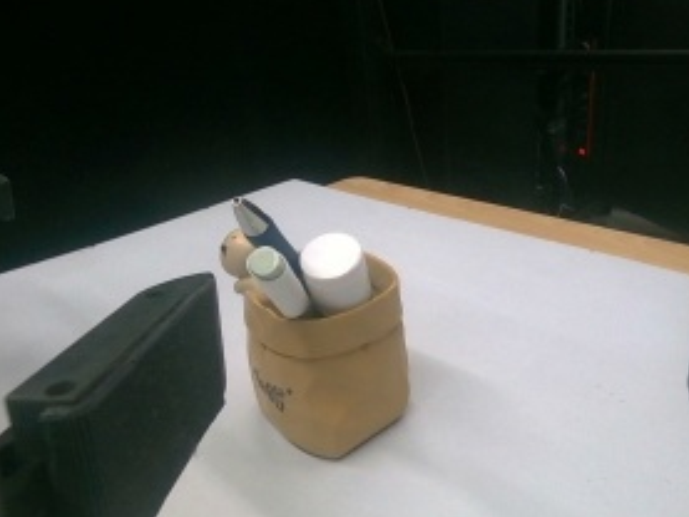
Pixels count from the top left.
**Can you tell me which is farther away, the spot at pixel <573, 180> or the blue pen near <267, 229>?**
spot at pixel <573, 180>

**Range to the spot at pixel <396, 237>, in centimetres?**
49.6

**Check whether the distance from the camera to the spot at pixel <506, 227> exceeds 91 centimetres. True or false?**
False.

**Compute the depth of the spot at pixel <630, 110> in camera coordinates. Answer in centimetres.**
180.3

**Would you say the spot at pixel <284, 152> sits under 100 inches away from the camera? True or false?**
True.

